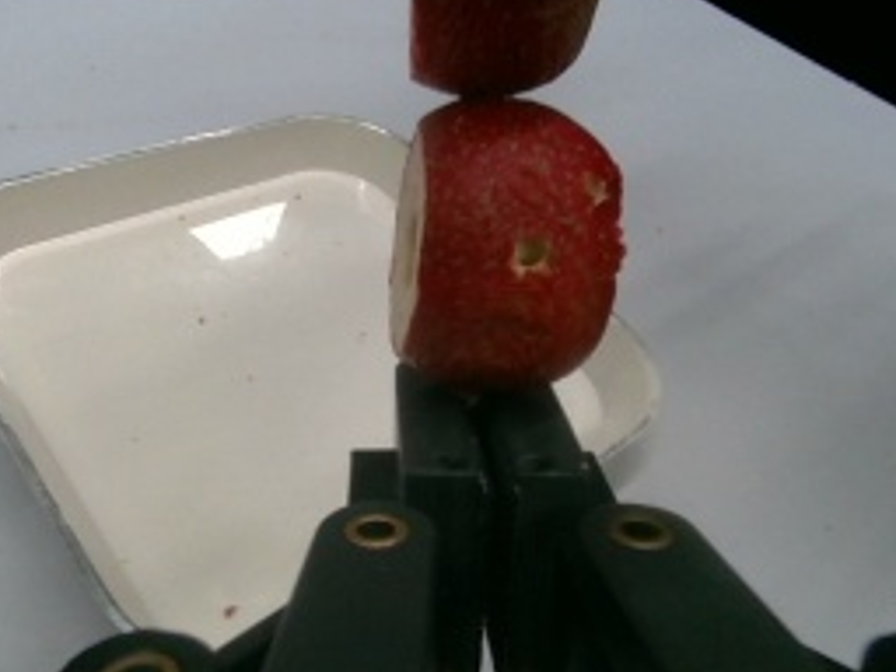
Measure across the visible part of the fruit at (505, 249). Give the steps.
Physical size ≈ 3.2 cm
Edge pixels: (505, 99), (505, 386)
Size in the image = 386 - 99 = 287 px
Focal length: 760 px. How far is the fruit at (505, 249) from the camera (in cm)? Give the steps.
Distance = focal length × physical size / size in the image = 760 × 3.2 / 287 = 8.5 cm
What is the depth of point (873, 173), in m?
0.36
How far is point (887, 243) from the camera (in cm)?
31.4
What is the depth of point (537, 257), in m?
0.08
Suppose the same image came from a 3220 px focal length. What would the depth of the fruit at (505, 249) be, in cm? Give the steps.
Distance = focal length × physical size / size in the image = 3220 × 3.2 / 287 = 35.9 cm
